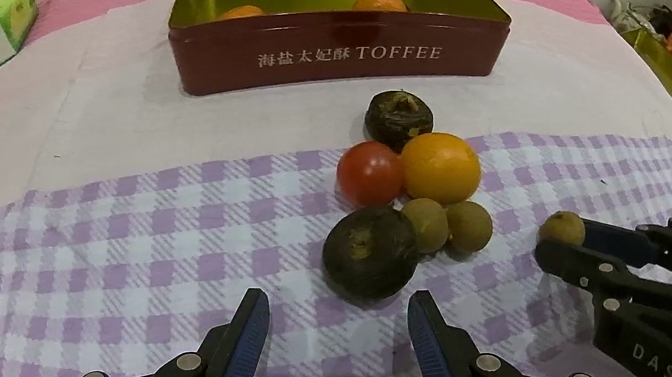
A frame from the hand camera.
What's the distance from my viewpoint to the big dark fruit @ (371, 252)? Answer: Close to 12.9 cm.
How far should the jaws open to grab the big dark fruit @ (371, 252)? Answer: Approximately 3.9 cm.
